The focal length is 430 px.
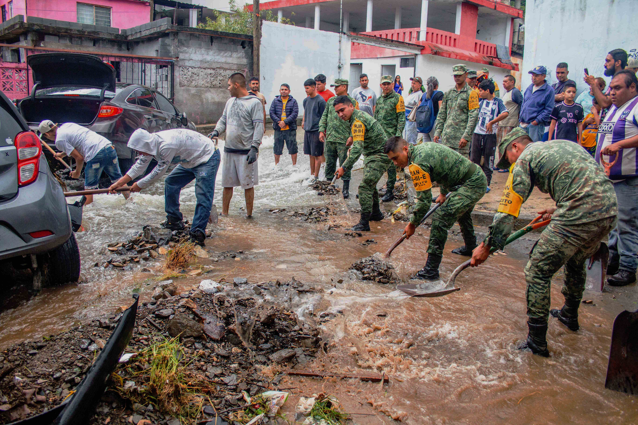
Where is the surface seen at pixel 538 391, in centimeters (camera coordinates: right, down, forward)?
(140, 115, 276)

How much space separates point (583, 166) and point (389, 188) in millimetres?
4885

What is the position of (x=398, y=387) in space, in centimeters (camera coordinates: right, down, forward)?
(50, 111, 273)

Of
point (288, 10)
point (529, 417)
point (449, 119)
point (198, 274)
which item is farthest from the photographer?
point (288, 10)

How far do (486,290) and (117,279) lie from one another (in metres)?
3.56

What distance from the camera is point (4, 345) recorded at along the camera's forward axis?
273 cm

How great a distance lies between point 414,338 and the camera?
130 inches

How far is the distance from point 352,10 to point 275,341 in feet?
76.5

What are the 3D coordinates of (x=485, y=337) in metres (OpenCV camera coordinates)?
(1.30, 0.97, 3.36)

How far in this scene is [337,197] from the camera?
26.1 feet

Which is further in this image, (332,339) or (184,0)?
(184,0)

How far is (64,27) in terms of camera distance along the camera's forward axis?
13.7 metres

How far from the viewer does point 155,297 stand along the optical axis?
3.35 m

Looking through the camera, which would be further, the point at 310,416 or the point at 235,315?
the point at 235,315

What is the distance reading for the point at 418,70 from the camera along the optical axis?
1630 cm

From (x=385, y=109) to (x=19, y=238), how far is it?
6308 mm

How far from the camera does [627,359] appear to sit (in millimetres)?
2695

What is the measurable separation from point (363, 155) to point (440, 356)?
12.0 feet

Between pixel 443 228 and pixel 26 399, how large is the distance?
362 centimetres

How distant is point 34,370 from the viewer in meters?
2.37

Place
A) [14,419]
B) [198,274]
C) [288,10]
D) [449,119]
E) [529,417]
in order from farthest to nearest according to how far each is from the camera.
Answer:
[288,10] > [449,119] > [198,274] > [529,417] > [14,419]

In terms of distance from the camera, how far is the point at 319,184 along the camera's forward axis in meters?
8.66

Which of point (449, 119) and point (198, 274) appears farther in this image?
point (449, 119)
